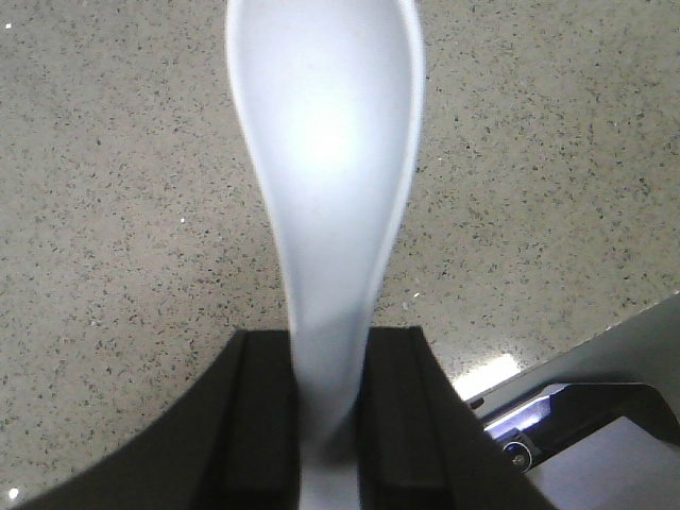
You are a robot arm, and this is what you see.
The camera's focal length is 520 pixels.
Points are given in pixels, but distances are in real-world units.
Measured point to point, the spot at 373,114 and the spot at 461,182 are 22 cm apart.
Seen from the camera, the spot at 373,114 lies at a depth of 11 cm.
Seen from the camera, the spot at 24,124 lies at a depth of 34 cm.
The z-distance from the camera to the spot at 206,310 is 31 cm.
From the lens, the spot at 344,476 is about 10 cm away.
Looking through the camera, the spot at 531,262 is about 30 cm away.
